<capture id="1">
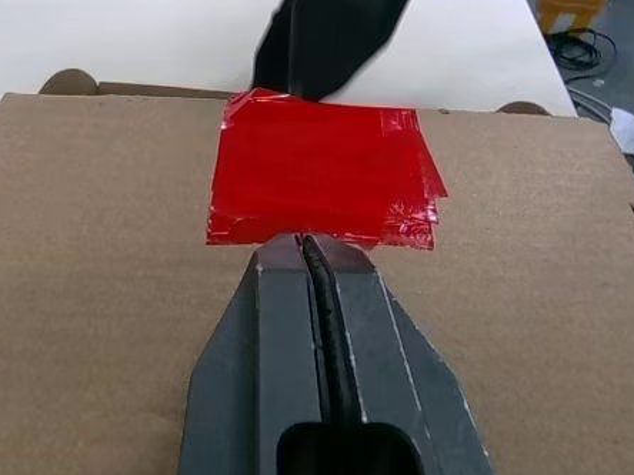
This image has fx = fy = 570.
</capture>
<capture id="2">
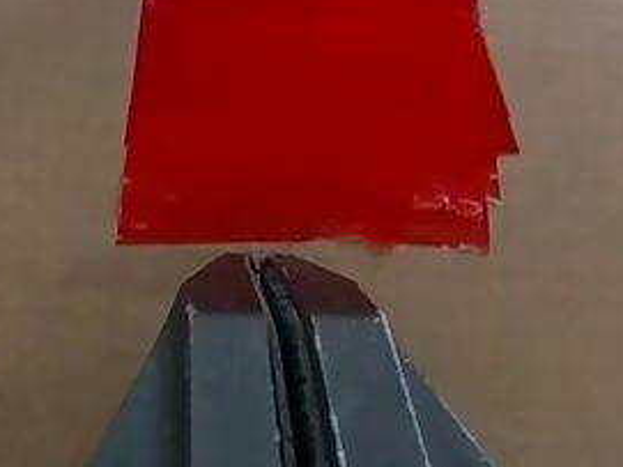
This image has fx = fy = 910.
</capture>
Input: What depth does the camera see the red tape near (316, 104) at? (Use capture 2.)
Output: 12.5 centimeters
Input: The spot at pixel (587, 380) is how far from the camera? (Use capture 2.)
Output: 11.3 centimeters
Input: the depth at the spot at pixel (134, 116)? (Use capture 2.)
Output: 12.1 centimeters
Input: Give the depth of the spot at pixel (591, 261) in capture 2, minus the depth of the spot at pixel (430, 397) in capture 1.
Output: 5.9 centimeters
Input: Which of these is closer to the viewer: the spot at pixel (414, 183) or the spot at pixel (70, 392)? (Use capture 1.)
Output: the spot at pixel (70, 392)
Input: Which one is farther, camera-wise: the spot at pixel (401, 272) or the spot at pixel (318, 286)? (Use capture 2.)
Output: the spot at pixel (401, 272)
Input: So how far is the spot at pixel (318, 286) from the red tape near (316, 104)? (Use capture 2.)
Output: 4.3 centimeters
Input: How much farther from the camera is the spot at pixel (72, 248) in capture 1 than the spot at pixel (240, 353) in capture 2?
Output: 3.7 centimeters
